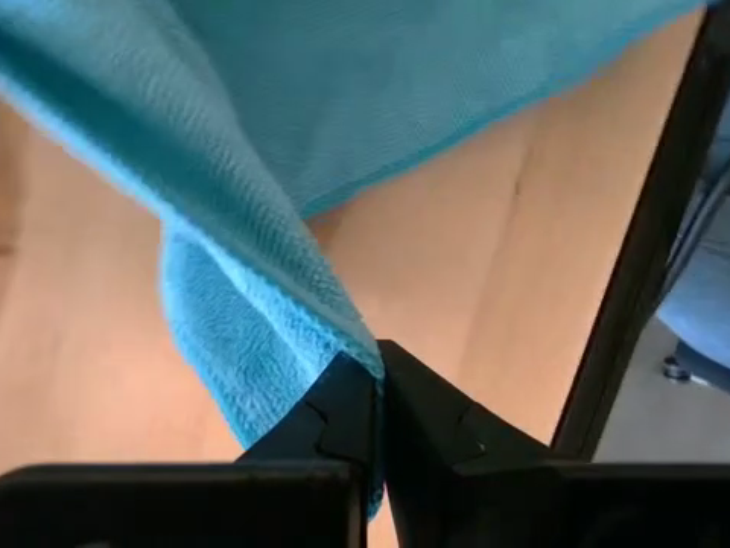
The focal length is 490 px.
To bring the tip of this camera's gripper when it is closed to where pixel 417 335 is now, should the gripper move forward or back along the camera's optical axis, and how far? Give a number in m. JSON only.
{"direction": "forward", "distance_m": 0.071}

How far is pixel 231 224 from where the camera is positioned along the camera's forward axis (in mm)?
119

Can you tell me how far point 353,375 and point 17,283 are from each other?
124 mm

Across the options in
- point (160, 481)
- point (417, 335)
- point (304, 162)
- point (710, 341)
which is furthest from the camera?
point (710, 341)

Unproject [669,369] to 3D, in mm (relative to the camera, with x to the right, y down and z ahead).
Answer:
(707, 221, 1182)

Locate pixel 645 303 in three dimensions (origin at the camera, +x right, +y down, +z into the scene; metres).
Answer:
(0.110, 0.012, 0.200)

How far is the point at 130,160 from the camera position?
12.2 centimetres

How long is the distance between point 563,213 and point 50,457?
0.199 m

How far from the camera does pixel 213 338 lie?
146 millimetres

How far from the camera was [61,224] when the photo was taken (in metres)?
0.146

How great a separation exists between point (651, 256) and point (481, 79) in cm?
9.7

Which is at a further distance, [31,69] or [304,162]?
[304,162]

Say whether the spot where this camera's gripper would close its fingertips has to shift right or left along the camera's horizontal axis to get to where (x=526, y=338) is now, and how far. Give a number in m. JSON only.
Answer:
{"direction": "right", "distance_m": 0.058}

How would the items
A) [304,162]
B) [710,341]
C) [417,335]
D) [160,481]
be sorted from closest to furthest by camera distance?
[160,481]
[304,162]
[417,335]
[710,341]

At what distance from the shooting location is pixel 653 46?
181 millimetres

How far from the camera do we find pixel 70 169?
144mm

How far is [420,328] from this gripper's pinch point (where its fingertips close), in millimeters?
72

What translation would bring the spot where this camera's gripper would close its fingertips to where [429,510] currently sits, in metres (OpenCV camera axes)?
(0.006, 0.012, -0.043)

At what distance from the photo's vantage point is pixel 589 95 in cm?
17.8

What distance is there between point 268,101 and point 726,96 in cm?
16.9

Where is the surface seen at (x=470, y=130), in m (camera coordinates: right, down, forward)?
(0.036, -0.049, 0.170)

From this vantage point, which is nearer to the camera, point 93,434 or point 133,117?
point 133,117

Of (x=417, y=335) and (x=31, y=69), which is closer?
(x=31, y=69)

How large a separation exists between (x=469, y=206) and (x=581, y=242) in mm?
47

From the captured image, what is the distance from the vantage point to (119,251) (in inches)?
5.97

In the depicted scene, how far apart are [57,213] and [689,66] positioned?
22.3 cm

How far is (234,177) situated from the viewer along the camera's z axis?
119 millimetres
